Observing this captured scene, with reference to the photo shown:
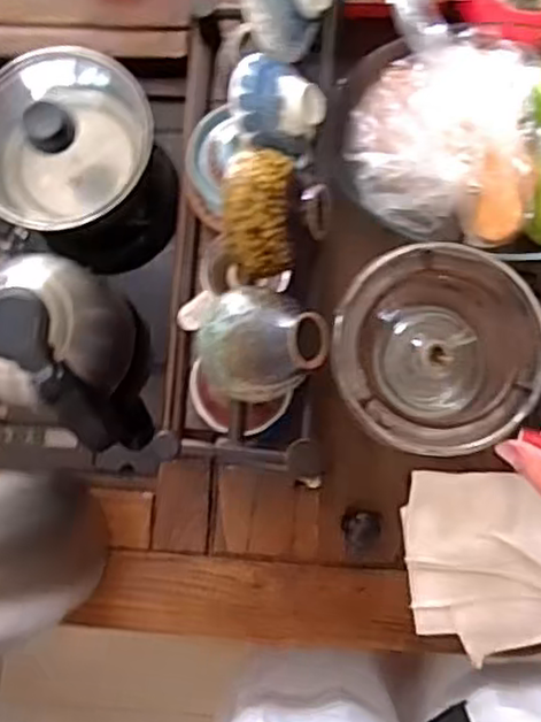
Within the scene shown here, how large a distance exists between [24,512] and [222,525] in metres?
0.180

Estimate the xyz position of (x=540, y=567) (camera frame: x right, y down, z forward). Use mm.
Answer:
(222, 169, 665)

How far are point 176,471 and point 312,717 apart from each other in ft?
0.776

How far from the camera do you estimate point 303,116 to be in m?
0.538

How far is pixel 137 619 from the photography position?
70.5 cm

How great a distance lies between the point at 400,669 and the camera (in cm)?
105.2

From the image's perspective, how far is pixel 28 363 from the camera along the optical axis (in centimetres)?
61.6

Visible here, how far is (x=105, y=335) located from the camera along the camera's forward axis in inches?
26.56

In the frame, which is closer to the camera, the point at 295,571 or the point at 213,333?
the point at 213,333

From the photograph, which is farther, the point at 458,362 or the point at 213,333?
the point at 458,362

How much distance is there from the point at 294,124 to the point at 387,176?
0.113 metres

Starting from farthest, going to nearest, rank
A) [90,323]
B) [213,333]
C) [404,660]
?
[404,660] > [90,323] > [213,333]

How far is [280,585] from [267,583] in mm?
12

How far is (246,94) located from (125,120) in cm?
26.9

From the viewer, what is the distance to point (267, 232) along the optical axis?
1.605 feet

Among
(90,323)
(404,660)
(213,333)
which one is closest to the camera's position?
(213,333)

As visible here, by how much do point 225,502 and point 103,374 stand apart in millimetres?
155

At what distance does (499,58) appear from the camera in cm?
65.1

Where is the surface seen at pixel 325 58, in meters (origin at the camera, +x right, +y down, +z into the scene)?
(0.039, -0.216, 0.554)

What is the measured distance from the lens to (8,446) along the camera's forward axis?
0.763 meters

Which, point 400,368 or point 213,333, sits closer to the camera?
point 213,333

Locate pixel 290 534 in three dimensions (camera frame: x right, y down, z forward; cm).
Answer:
(1.7, 15.0, 69.8)

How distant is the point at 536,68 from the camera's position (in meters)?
0.657
